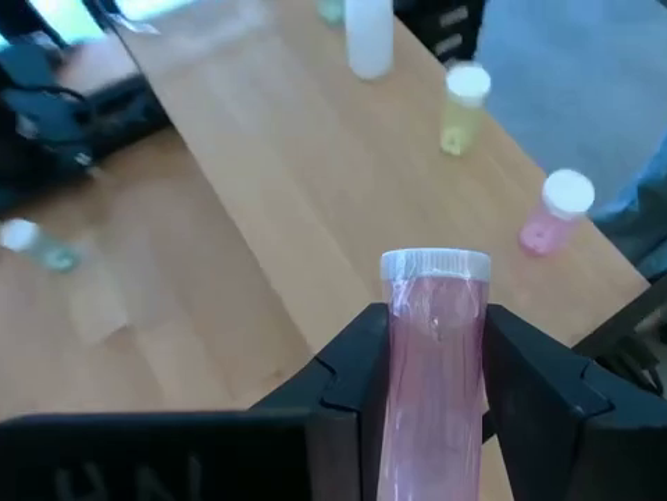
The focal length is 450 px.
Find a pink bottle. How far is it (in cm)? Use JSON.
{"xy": [567, 189], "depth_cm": 23.9}
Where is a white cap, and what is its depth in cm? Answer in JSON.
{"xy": [407, 263], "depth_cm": 10.8}
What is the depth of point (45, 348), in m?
0.40
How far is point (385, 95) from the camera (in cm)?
34.2
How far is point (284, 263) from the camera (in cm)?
28.3
